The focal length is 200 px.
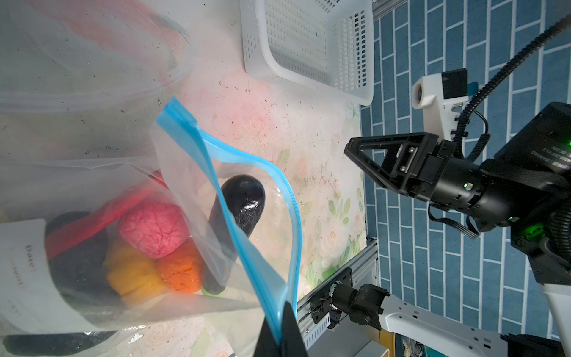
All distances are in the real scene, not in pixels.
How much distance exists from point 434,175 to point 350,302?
41.7 cm

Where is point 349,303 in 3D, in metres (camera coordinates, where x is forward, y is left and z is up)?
(0.514, -0.184, -0.261)

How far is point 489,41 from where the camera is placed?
0.488 meters

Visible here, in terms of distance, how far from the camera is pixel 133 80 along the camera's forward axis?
0.266 meters

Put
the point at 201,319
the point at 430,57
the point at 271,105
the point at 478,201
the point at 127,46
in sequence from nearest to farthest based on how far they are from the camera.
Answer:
the point at 478,201 → the point at 127,46 → the point at 201,319 → the point at 271,105 → the point at 430,57

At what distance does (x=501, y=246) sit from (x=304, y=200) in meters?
0.546

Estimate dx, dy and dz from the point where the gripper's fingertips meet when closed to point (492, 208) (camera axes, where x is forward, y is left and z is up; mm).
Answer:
(115, -226, 39)

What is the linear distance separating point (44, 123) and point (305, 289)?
20.87 inches

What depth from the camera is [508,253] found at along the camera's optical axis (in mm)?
528

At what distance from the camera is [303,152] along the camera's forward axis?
0.491 meters

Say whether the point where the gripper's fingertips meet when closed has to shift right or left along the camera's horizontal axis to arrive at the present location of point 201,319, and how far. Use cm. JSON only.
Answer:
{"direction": "left", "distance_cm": 12.6}

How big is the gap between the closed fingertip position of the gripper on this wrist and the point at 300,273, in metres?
0.429

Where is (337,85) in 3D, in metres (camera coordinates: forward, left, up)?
(0.531, -0.159, 0.270)

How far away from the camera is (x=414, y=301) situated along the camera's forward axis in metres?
0.730

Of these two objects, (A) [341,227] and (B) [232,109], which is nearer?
(B) [232,109]

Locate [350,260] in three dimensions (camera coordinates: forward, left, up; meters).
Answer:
(0.663, -0.242, -0.203)

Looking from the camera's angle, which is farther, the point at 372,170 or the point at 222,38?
the point at 222,38

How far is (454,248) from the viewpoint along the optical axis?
0.611 metres

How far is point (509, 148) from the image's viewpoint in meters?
0.207

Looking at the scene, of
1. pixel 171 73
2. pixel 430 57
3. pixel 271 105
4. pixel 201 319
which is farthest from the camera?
pixel 430 57

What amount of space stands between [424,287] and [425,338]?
0.387 m

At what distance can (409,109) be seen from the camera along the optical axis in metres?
0.631

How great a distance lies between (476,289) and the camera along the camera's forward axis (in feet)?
1.936

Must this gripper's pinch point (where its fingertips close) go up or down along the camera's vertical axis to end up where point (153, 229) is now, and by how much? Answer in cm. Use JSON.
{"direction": "up", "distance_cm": 2.0}

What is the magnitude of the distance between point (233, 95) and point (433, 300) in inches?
33.76

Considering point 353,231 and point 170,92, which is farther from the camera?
point 353,231

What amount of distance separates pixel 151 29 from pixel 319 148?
1.291 ft
